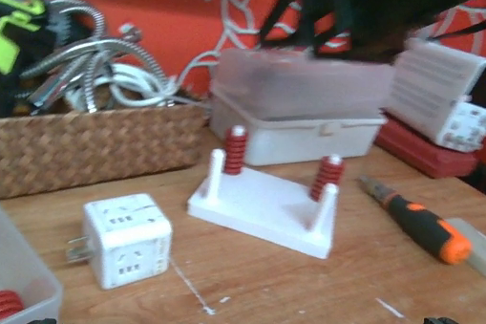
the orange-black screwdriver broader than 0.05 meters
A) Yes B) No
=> B
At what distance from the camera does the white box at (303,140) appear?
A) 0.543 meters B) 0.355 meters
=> A
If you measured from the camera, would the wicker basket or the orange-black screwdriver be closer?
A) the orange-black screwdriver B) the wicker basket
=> B
